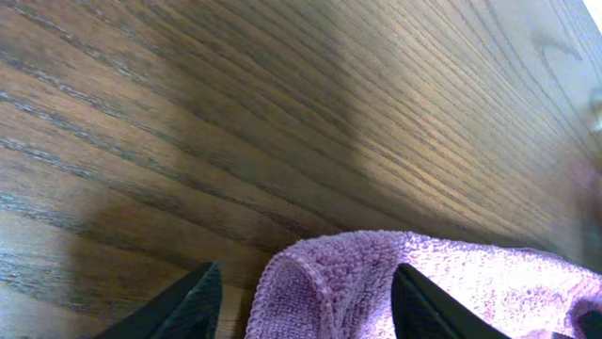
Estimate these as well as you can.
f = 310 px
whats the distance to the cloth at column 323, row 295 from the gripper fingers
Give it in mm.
11 mm
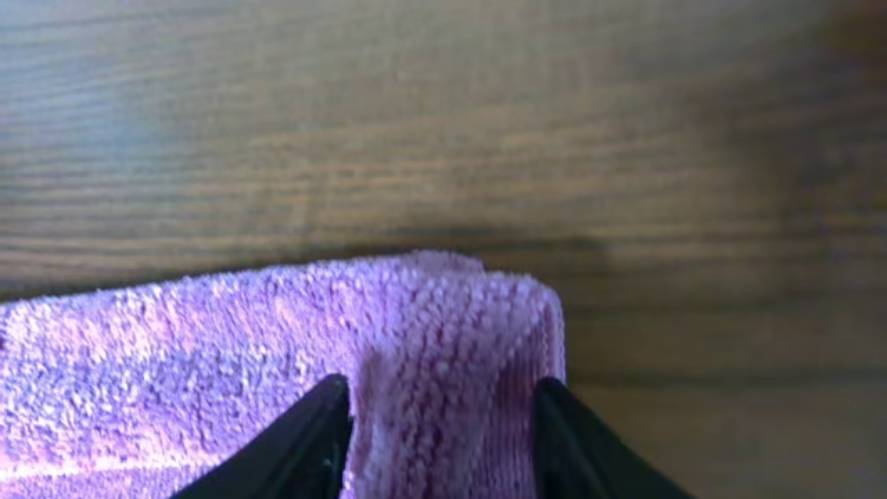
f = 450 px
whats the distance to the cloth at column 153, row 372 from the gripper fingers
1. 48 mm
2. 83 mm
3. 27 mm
2
